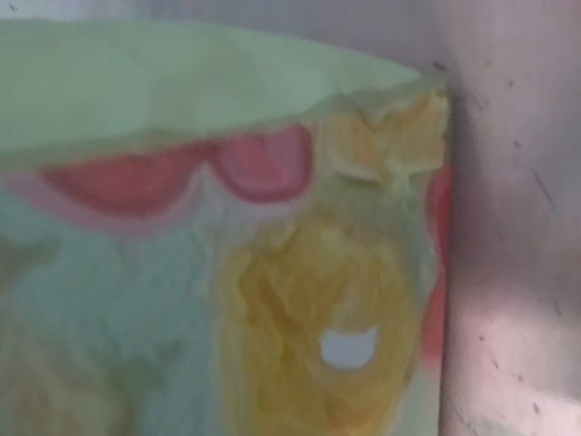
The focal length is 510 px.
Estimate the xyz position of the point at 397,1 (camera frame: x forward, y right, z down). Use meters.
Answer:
(0.107, 0.023, -0.040)

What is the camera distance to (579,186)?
0.276 ft

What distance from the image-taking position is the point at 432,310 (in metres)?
0.104

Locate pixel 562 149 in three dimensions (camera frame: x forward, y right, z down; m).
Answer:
(0.085, 0.049, -0.012)

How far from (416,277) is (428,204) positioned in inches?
0.52

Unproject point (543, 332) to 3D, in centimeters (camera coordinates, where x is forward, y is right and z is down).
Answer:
(9.5, 5.3, 2.2)

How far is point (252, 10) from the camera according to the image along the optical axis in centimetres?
14.4

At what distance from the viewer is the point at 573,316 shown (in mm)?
90

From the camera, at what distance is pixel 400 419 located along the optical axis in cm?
10.0

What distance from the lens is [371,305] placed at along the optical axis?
0.087 meters

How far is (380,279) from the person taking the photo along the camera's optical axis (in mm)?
88

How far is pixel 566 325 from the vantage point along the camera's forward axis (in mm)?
91

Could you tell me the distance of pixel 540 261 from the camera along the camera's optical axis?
9.3cm
